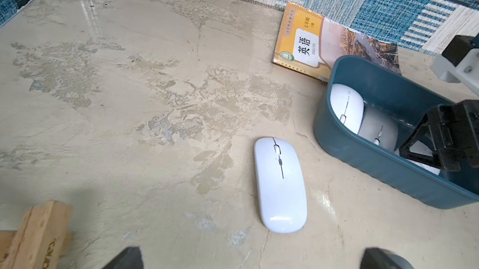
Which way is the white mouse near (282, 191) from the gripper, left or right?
right

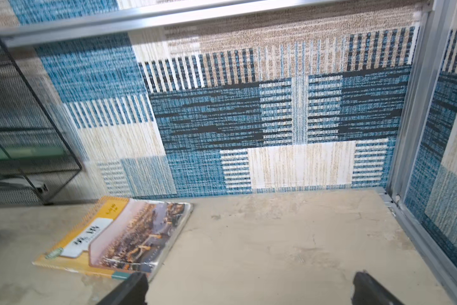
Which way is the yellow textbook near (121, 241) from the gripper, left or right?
left

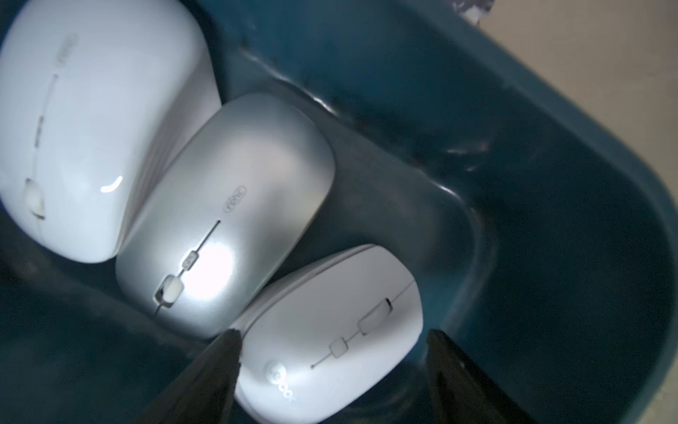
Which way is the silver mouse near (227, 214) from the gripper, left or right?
left

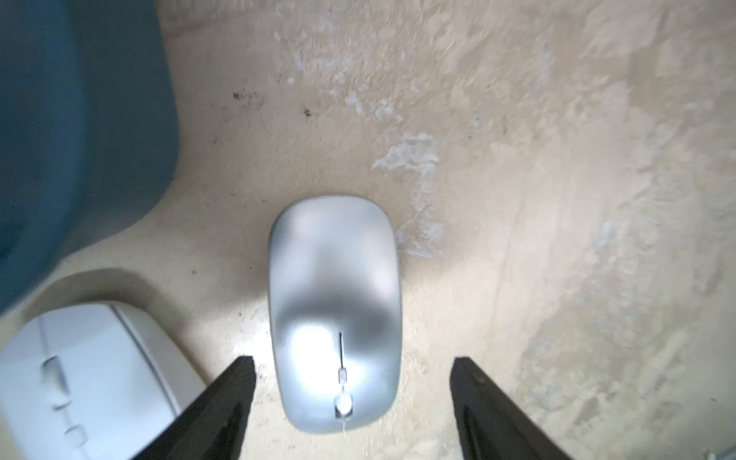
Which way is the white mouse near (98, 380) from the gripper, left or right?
left

